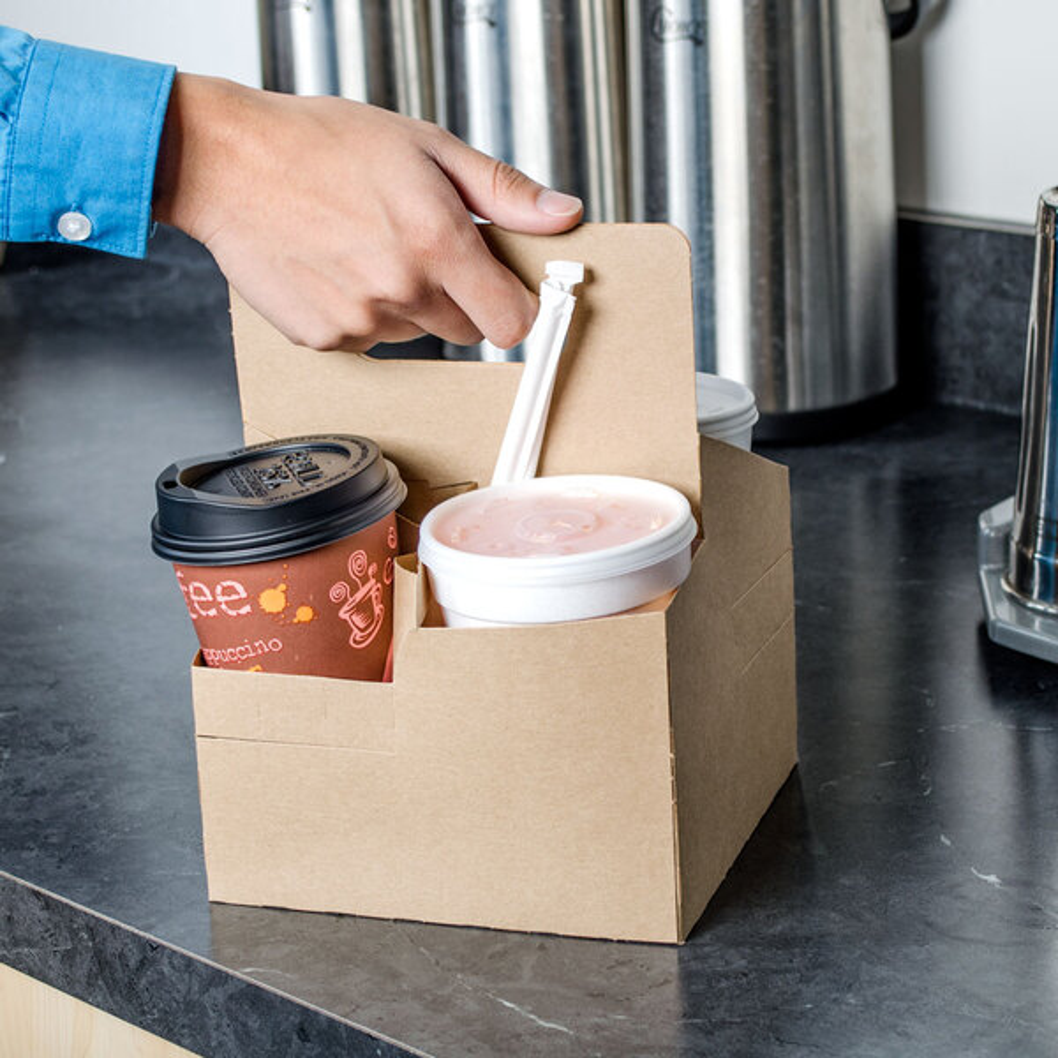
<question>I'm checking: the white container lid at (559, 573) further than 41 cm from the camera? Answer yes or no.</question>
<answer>Yes</answer>
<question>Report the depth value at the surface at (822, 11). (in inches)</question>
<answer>53.8</answer>
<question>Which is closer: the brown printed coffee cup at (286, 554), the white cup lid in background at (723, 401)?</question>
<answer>brown printed coffee cup</answer>
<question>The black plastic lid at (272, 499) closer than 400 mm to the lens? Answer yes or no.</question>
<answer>No</answer>
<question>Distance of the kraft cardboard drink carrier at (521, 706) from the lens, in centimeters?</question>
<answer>86.6</answer>
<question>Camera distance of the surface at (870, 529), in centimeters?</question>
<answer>129.8</answer>
